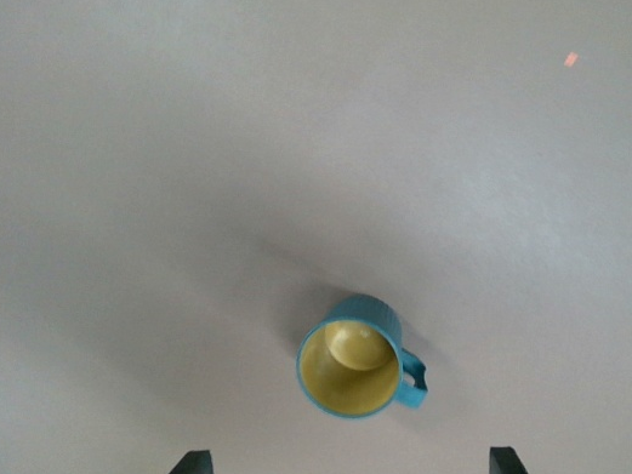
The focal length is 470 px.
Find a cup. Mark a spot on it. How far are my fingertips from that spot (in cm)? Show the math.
Where the fingertips would meet: at (351, 456), depth ~ 16.4 cm
Cup: at (353, 363), depth ~ 43.2 cm
Ahead = object depth - fingertip depth = 43.2 - 16.4 = 26.8 cm
Right of the fingertips ~ -1.6 cm
Down from the fingertips ~ 1.2 cm
Total distance = sqrt(ahead**2 + right**2 + down**2) = sqrt(26.8**2 + (-1.6)**2 + 1.2**2) = 26.9 cm
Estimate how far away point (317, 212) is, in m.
0.429
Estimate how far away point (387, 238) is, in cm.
42.7
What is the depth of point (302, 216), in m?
0.430
